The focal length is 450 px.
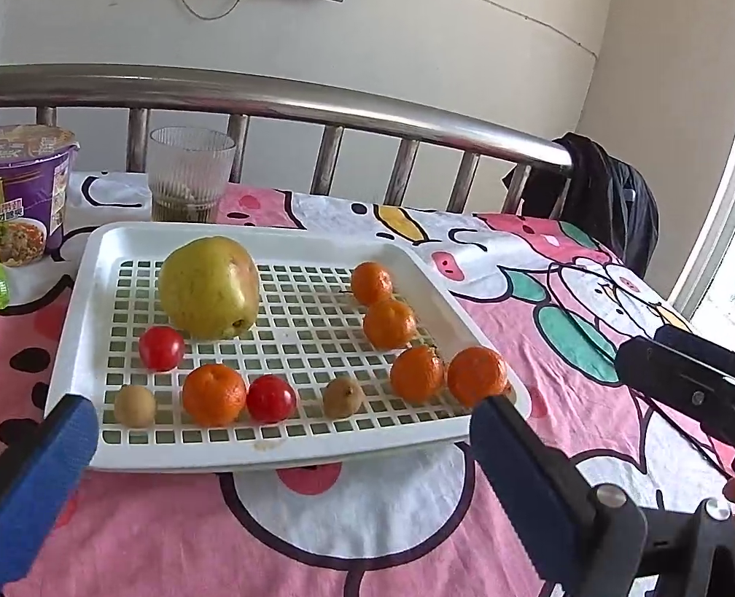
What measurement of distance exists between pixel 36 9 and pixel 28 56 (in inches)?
7.19

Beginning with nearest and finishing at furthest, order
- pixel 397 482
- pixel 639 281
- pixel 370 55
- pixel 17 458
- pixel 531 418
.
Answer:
pixel 17 458
pixel 397 482
pixel 531 418
pixel 639 281
pixel 370 55

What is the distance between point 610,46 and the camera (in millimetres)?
1764

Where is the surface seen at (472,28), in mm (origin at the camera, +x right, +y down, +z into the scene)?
(489, -1098, 1591)

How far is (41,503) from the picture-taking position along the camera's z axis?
6.7 cm

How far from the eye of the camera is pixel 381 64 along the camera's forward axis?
156.2 centimetres

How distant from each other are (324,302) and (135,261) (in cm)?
17.2

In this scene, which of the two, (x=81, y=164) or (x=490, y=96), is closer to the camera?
(x=81, y=164)

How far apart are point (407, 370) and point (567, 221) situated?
2.428 ft

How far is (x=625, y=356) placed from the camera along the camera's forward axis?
148mm

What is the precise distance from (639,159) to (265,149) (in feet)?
5.562

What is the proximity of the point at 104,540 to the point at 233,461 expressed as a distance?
0.266 ft

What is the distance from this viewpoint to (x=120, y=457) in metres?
0.181

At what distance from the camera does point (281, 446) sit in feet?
0.722

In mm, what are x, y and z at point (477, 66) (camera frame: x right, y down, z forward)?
(511, -965, 1698)

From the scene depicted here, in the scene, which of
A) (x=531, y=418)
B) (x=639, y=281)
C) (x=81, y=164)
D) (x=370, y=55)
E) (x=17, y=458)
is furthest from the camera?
(x=370, y=55)

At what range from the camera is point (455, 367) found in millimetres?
316

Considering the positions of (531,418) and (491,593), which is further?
(531,418)

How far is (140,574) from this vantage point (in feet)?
0.543

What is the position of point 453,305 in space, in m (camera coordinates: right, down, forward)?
(0.078, 0.006, 0.398)

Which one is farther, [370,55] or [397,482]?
[370,55]

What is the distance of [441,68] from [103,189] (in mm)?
1573

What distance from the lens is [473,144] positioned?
722 mm
